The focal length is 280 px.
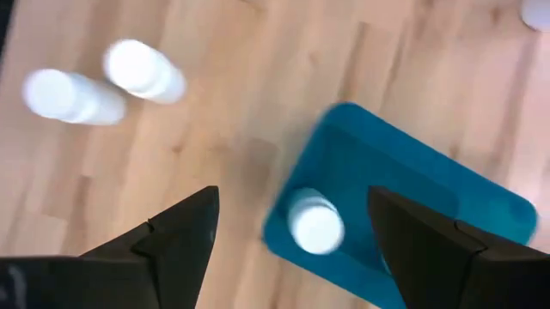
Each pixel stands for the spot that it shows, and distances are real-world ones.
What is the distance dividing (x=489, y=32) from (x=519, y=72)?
5.0 cm

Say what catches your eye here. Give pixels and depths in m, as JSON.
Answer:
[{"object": "basket", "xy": [407, 172], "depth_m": 0.272}]

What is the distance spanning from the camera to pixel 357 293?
0.28m

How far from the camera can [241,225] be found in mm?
274

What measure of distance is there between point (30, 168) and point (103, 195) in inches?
2.93

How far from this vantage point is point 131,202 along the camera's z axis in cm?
27.1

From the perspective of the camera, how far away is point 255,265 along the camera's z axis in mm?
276

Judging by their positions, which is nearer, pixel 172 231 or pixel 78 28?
pixel 172 231

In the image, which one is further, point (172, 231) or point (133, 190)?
point (133, 190)

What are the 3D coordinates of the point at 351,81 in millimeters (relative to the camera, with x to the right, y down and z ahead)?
(76, -69, 269)

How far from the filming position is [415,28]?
26.8 centimetres

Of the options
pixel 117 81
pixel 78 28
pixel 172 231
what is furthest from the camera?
pixel 78 28

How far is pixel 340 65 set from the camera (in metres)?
0.27

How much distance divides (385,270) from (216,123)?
0.22 m

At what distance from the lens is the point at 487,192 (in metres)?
0.27

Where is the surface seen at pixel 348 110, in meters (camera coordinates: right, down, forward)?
(0.072, -0.040, 0.267)

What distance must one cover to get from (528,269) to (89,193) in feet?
1.03

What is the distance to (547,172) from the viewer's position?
276 millimetres
